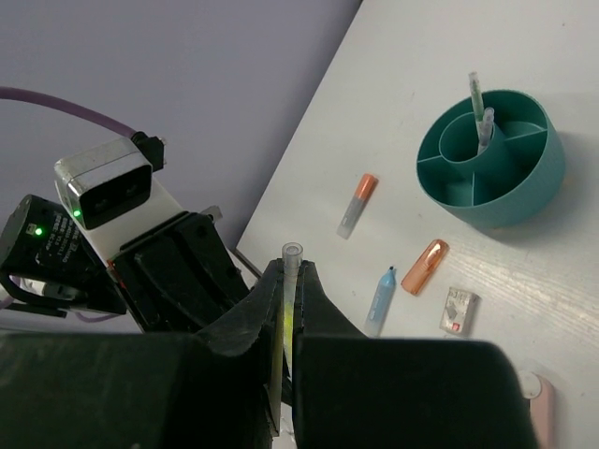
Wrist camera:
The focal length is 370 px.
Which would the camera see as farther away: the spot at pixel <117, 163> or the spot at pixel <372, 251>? the spot at pixel <372, 251>
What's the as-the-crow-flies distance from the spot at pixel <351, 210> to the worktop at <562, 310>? 34.2 centimeters
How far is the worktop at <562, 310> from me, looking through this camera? 38.2 centimeters
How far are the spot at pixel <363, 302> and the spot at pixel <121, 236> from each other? 42.1 centimeters
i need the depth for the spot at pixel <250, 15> 78.9 centimeters
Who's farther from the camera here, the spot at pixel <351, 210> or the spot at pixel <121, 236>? the spot at pixel <351, 210>
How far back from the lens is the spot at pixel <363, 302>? 56.9 centimeters
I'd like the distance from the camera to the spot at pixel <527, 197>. 38.1 centimeters
